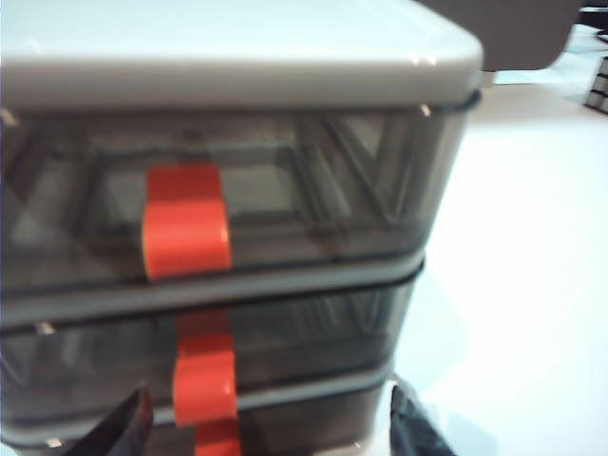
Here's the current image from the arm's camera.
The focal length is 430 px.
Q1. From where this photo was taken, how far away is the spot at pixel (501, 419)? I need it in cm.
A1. Depth: 20.0 cm.

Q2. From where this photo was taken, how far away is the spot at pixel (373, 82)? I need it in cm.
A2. That's 10.0 cm.

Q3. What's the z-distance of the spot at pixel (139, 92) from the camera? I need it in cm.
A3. It's about 9.3 cm away.

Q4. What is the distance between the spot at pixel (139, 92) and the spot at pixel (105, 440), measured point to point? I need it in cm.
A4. roughly 6.9 cm

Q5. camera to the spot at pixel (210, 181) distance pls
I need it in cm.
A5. Its depth is about 10.4 cm.

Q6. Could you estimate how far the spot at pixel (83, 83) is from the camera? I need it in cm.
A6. Looks like 9.0 cm.

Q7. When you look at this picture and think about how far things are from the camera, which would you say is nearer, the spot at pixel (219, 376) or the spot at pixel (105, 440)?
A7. The spot at pixel (105, 440) is the nearer one.

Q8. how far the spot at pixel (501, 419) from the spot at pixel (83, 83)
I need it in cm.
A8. About 21.1 cm apart.

